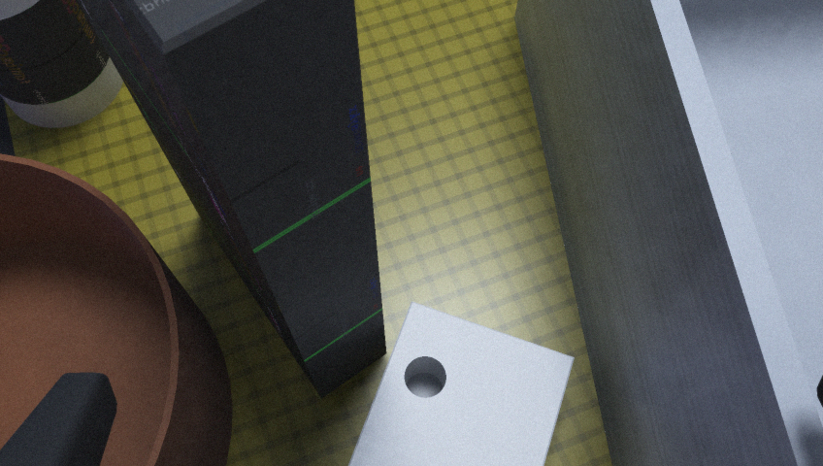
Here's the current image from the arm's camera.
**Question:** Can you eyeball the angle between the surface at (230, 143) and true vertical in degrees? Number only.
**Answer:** 0

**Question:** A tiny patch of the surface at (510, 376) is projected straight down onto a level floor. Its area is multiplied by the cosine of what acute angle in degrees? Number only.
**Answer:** 0

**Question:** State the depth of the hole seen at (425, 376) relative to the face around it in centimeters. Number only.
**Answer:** 1.9

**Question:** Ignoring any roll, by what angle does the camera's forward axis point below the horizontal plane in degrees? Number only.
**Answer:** 65

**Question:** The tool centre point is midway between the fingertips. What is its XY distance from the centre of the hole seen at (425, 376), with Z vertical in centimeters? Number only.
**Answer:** 2.6

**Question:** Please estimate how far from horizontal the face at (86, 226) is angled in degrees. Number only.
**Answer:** 90

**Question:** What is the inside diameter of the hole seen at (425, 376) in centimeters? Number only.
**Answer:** 1.2

